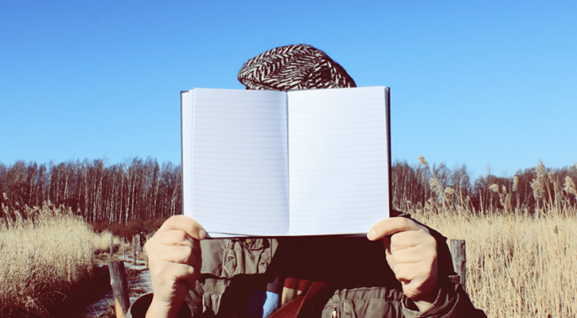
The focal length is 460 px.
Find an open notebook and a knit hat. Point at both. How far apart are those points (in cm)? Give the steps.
Open notebook: at (286, 160), depth ≈ 62.6 cm
Knit hat: at (294, 70), depth ≈ 89.4 cm
Difference across the image ≈ 17.4 cm
Depth difference = 89.4 - 62.6 = 26.8 cm
Distance = √(difference across the image² + depth difference²) = √(17.4² + 26.8²) = 32.0 cm
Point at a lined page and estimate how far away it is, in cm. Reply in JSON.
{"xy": [337, 160], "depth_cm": 62.9}
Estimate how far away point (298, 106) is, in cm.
63.7
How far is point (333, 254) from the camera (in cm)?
82.7
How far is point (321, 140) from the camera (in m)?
0.629
